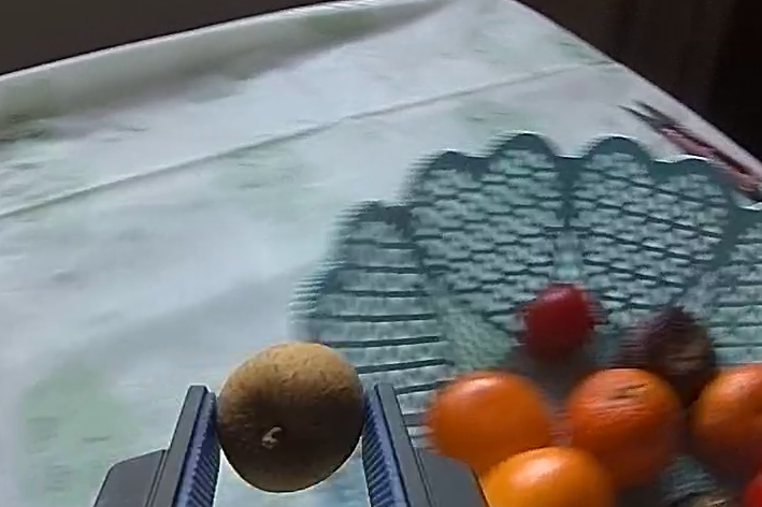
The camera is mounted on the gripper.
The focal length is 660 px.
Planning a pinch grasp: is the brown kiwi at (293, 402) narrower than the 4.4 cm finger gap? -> yes
